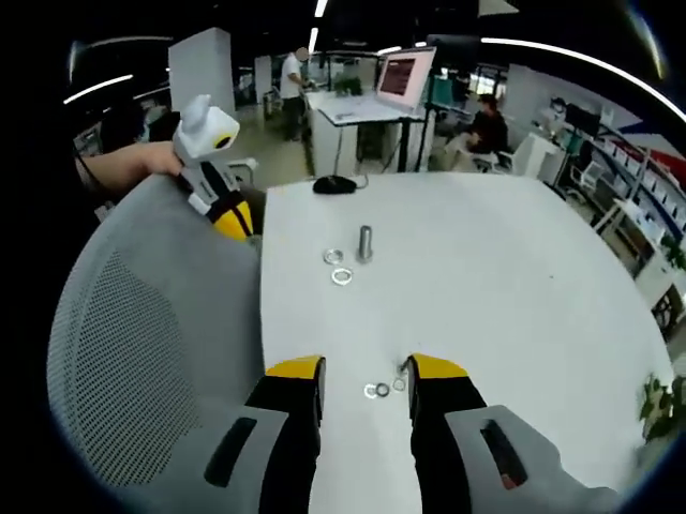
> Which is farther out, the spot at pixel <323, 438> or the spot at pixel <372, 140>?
The spot at pixel <372, 140>
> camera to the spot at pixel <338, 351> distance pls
0.29 metres
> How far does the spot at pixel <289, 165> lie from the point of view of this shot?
2.70 metres
